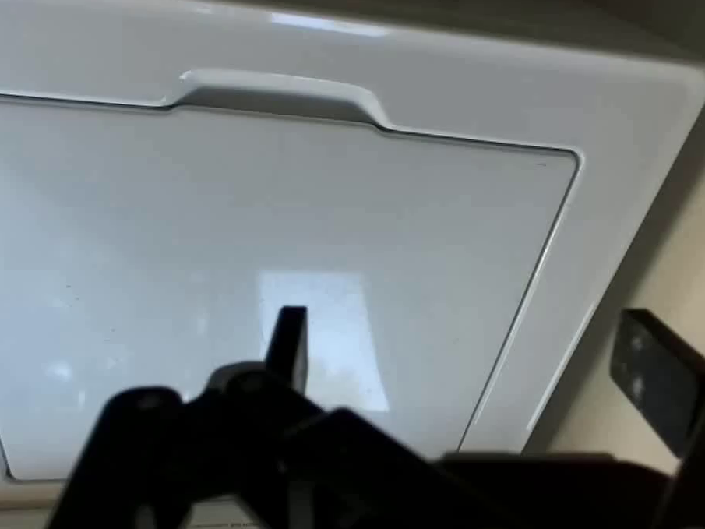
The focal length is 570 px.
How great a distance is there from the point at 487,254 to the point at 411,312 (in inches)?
3.62

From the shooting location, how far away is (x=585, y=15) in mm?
472

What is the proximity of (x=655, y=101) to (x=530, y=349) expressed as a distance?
278 mm

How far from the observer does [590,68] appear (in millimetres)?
423

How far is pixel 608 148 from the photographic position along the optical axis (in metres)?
0.471

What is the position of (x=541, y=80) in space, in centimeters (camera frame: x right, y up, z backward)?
(14.0, 13.7, -42.5)

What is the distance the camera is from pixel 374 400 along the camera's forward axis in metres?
0.628

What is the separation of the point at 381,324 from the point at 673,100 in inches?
12.30

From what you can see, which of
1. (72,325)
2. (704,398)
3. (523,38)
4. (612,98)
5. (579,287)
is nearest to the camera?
(704,398)

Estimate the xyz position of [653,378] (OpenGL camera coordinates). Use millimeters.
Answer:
(73, -27, -138)

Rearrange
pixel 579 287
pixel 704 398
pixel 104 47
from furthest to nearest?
pixel 579 287 > pixel 104 47 > pixel 704 398

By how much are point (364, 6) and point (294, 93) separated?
0.076 metres

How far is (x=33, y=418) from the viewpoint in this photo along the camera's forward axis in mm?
567

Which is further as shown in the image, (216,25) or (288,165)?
(288,165)

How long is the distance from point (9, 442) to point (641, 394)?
0.625 meters

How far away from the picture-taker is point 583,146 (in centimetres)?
46.7

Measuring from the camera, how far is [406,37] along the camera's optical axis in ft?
1.278

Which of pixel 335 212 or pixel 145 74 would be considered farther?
pixel 335 212

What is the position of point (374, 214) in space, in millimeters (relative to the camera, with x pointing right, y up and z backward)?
(18, 42, -483)

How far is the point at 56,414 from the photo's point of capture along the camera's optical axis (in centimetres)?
56.9

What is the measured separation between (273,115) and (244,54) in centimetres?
4.9

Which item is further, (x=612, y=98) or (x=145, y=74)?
(x=612, y=98)

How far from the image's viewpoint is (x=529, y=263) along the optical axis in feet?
1.780
